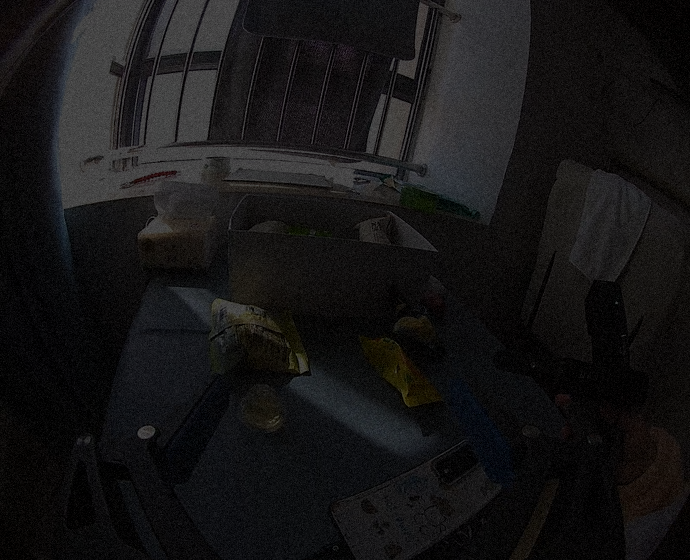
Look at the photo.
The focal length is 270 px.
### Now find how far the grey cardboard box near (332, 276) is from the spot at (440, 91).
Approximately 1076 mm

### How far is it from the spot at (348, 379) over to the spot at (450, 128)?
Approximately 1020 mm

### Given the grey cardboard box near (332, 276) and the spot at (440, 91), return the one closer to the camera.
The grey cardboard box near (332, 276)

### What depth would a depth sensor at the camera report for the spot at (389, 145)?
Approximately 988 mm

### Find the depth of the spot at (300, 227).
Approximately 490 mm

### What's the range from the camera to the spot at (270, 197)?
Approximately 458 mm

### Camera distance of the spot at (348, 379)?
Approximately 293 mm

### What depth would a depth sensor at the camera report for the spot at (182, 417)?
Approximately 71 mm

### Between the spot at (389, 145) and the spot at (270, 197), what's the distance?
Approximately 782 mm

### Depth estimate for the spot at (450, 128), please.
Approximately 821 mm

